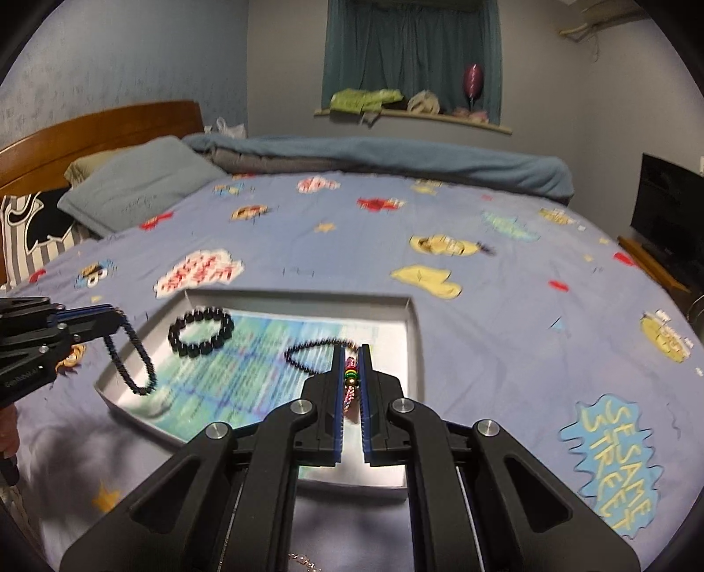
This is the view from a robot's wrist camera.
Query: Need depth of the spot at pixel 376,195 from the camera.
Result: 30.1 in
Query: Looking at this photo, is the spot at pixel 377,384 or the spot at pixel 138,260 farther from where the picture was taken?
Result: The spot at pixel 138,260
Query: How far apart are the spot at pixel 448,374 and the spot at pixel 138,260 in real space, point to point?
Result: 23.4 in
Query: Could you estimate how far the spot at pixel 359,67 is from the camera?
Result: 77.5 in
Query: How far does the camera sit from the spot at pixel 203,357?
Result: 10.0 in
